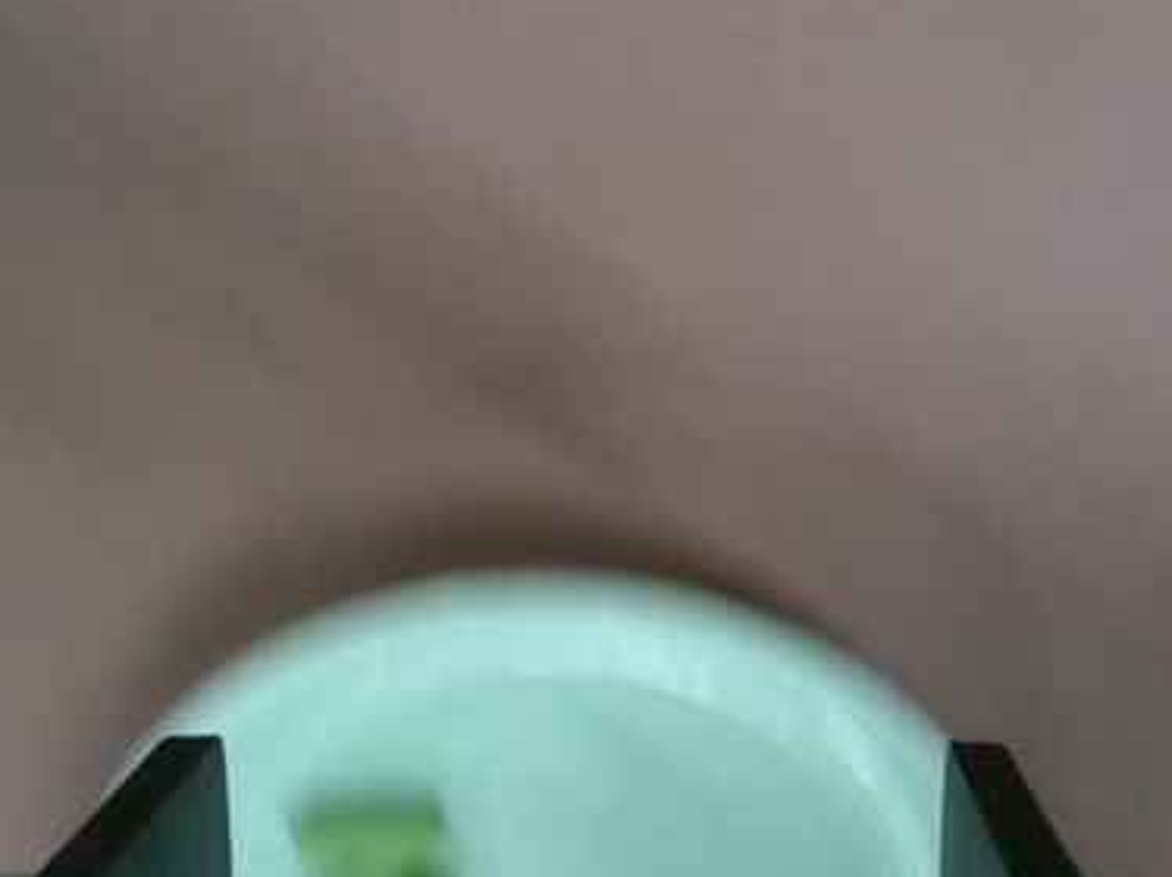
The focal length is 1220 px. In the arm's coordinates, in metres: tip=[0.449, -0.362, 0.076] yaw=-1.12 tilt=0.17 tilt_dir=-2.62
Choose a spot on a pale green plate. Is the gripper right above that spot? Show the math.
Pale green plate: at (690, 800)
Where the gripper would land: (602, 593)
Offset right in the picture ≈ 0.017 m
Offset up in the picture ≈ -0.058 m
Picture right, in the arm's axes = (cos(yaw), sin(yaw)) = (cos(-1.12), sin(-1.12)) = (0.436, -0.900)
Picture up, in the arm's axes = (-sin(yaw), cos(yaw)) = (0.900, 0.436)
Move = offset right × picture right + offset up × picture up = 0.017 × (0.436, -0.900) + (-0.058) × (0.900, 0.436) = (-0.045, -0.041) m
New position = tip + move = (0.449, -0.362) + (-0.045, -0.041) = (0.404, -0.403) m
Length of the move = √((-0.045)² + (-0.041)²) = 0.061 m
Lined up (within 0.02 m)? 0.061 ≥ 0.02, so no
